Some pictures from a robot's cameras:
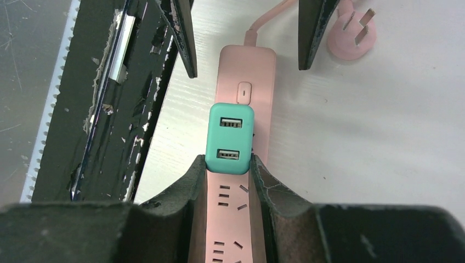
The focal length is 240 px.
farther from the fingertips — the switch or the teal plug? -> switch
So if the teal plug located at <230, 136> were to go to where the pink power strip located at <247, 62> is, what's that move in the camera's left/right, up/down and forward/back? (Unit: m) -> 0.013 to the right, 0.055 up, 0.045 forward
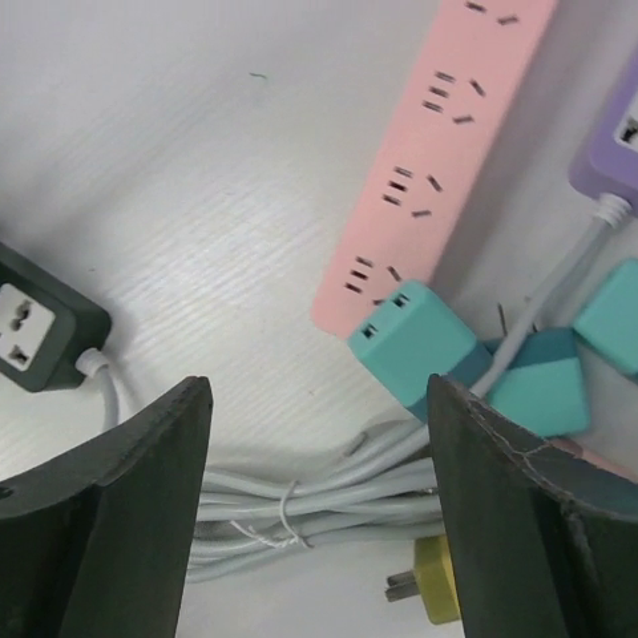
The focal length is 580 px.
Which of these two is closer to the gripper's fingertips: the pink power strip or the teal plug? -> teal plug
